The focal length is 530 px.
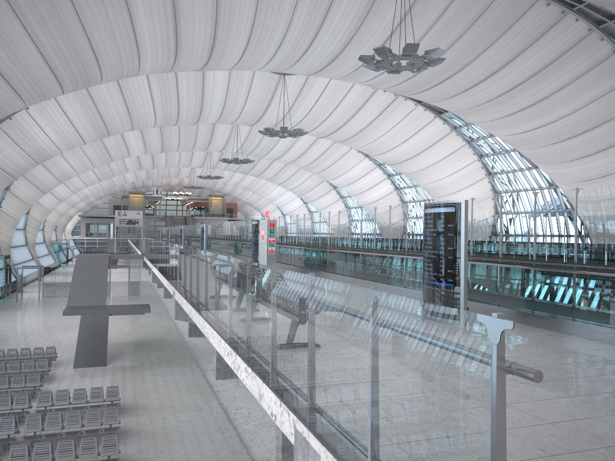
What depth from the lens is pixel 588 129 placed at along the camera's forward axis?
3584cm

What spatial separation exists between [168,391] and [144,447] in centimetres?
564

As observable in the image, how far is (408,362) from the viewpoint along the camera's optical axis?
2.41 metres

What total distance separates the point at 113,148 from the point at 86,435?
4903 cm

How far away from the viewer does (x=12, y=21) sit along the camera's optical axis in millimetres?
22637

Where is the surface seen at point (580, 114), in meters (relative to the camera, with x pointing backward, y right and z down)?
(-34.94, 17.91, -7.62)

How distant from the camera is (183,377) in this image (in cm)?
2324

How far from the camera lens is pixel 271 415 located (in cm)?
460

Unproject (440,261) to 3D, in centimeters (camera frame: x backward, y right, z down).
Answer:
(-826, 206, 48)

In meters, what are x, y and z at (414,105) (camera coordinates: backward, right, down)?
(-47.60, 9.58, -11.14)

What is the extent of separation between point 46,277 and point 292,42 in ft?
106

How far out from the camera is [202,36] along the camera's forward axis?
27.8 metres

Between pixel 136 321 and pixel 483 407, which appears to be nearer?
pixel 483 407

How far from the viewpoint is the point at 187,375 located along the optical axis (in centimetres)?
2354

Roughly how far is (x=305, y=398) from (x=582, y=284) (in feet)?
17.0

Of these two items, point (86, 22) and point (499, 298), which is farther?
point (86, 22)

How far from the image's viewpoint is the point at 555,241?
9.70 m

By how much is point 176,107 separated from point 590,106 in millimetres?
31150

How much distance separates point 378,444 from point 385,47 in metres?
22.4

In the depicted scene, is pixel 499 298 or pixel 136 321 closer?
pixel 499 298

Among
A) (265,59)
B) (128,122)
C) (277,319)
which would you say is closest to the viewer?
(277,319)

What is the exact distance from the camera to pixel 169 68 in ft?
103

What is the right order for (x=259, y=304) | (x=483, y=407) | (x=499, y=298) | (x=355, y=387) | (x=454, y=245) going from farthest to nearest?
(x=499, y=298), (x=454, y=245), (x=259, y=304), (x=355, y=387), (x=483, y=407)
